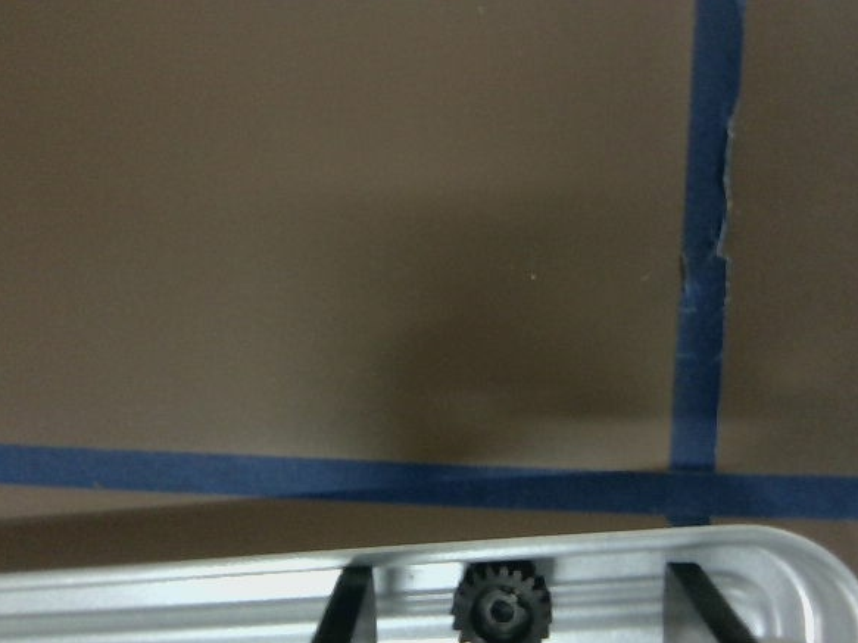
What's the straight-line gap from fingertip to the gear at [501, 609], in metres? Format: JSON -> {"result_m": 0.015}
